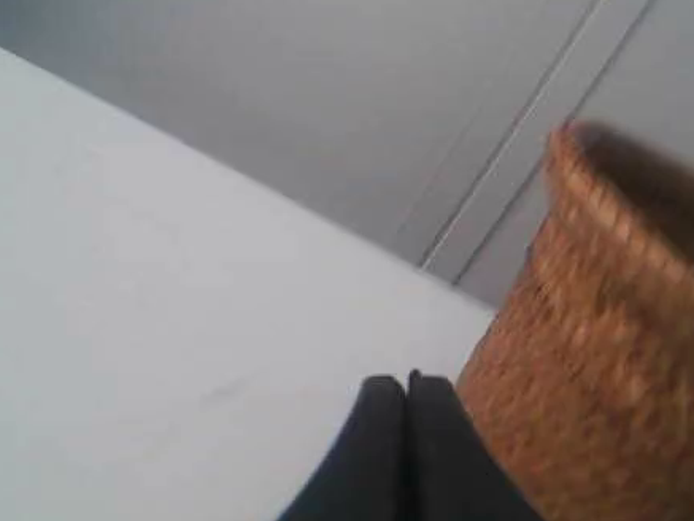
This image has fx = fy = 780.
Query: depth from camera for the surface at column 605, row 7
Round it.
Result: 84 centimeters
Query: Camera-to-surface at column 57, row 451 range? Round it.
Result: 37 centimeters
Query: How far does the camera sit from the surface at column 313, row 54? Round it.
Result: 94 centimeters
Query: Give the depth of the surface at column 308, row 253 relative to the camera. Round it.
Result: 74 centimeters
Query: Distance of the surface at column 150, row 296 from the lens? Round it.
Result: 53 centimeters
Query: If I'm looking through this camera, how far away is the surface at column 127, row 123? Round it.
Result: 78 centimeters
